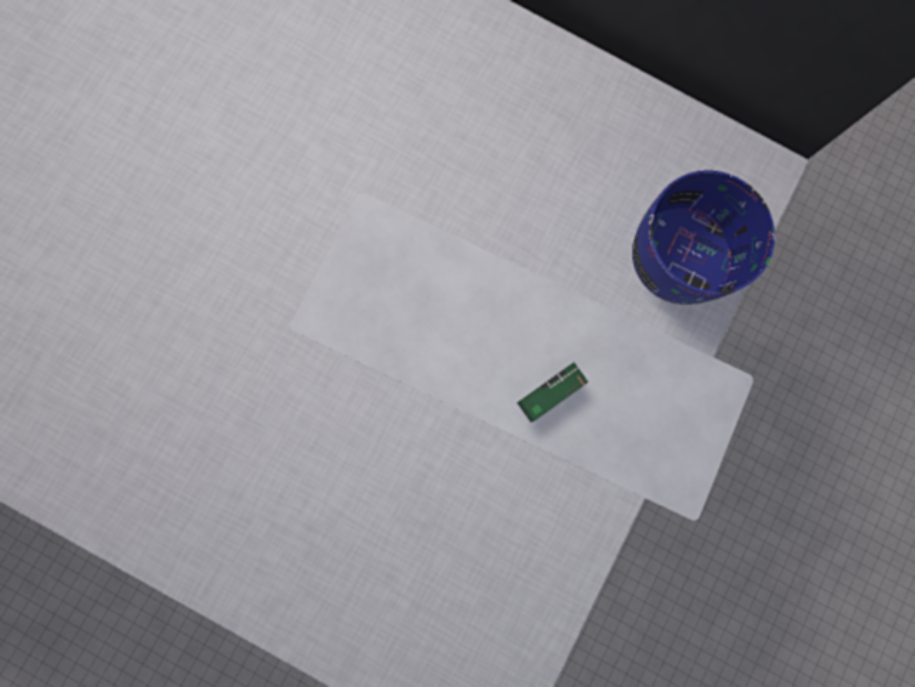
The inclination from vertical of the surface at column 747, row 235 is 5°.
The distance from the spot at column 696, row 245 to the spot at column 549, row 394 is 30.7 centimeters.
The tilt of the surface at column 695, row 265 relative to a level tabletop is 0°.
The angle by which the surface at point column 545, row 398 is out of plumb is 90°.
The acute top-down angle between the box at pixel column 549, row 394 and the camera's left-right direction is 35°.
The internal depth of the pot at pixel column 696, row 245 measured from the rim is 11.0 centimeters.
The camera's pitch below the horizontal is 80°.
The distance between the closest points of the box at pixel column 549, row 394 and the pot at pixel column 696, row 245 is 14.8 centimeters.
